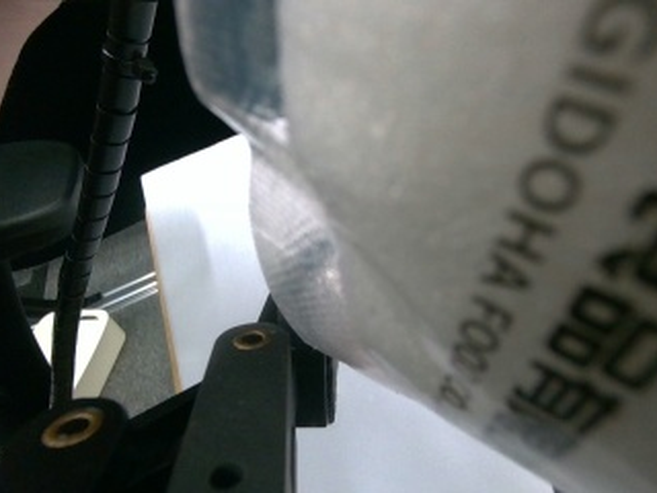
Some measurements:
range to the spot at pixel (x=134, y=356) (metres) = 1.132
nearer the camera, the spot at pixel (x=87, y=344) or the spot at pixel (x=196, y=307) = spot at pixel (x=196, y=307)
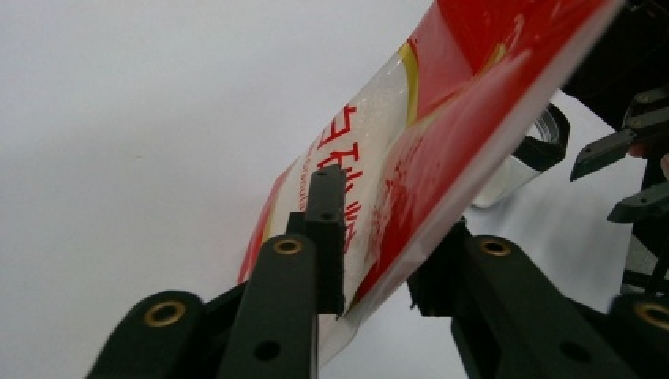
range to the spot at pixel (x=259, y=150) (metres) = 0.252
nearer the camera, the spot at pixel (x=559, y=239) or the spot at pixel (x=311, y=299) = spot at pixel (x=311, y=299)
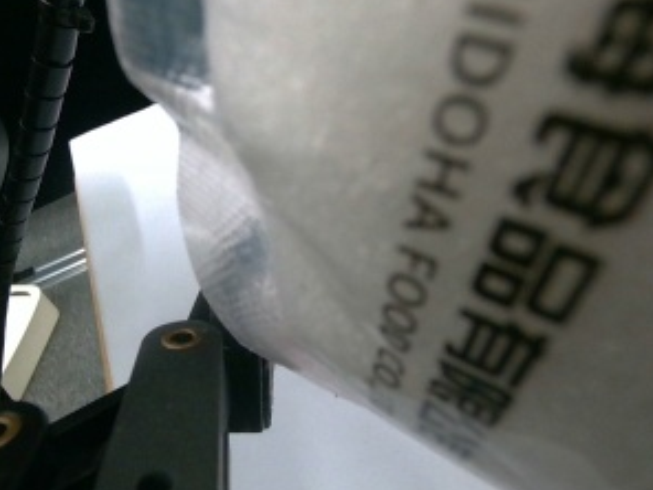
range to the printed bag at (x=521, y=219) (metres) = 0.042
nearer the camera, the spot at pixel (x=89, y=148) or the spot at pixel (x=618, y=144) = spot at pixel (x=618, y=144)
